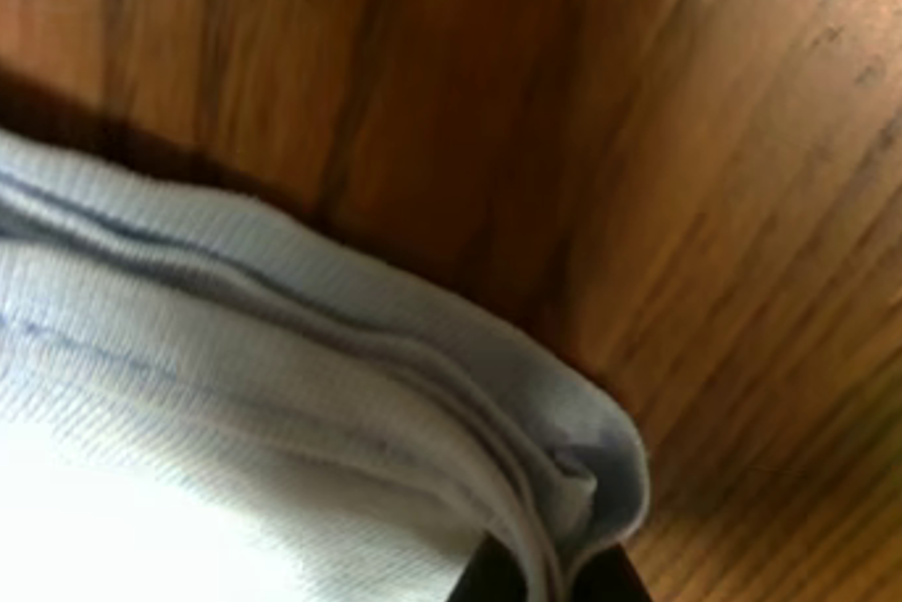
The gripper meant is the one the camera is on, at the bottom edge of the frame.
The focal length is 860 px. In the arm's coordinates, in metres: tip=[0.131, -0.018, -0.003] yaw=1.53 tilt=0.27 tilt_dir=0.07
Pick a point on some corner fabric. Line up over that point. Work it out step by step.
Corner fabric: pixel (130, 448)
Where the gripper would land: (544, 515)
Error right in the image ≈ -0.044 m
Error up in the image ≈ 0.015 m
Image right, in the arm's axes = (cos(yaw), sin(yaw)) = (cos(1.53), sin(1.53)) = (0.041, 0.999)
Image up, in the arm's axes = (-sin(yaw), cos(yaw)) = (-0.999, 0.041)
Move = error right × image right + error up × image up = -0.044 × (0.041, 0.999) + 0.015 × (-0.999, 0.041) = (-0.017, -0.043) m
New position = tip + move = (0.131, -0.018) + (-0.017, -0.043) = (0.114, -0.061) m
Length of the move = √((-0.017)² + (-0.043)²) = 0.046 m
Lined up before the move (within 0.02 m)? 0.046 ≥ 0.02, so no
